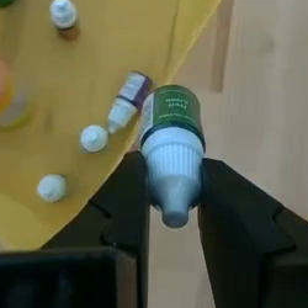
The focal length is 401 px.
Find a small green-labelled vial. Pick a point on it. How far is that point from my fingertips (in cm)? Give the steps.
Where the fingertips would meet: pixel (178, 173), depth ≈ 11.0 cm
Small green-labelled vial: pixel (173, 129), depth ≈ 10.4 cm
Ahead = object depth − fingertip depth = 10.4 − 11.0 = -0.6 cm
Right of the fingertips ≈ -0.2 cm
Down from the fingertips ≈ -1.2 cm
Straight-line distance = √(ahead² + right² + down²) = √((-0.6)² + (-0.2)² + (-1.2)²) = 1.4 cm
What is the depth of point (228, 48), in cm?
31.7
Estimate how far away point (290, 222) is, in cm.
6.9
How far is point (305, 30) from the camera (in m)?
0.324
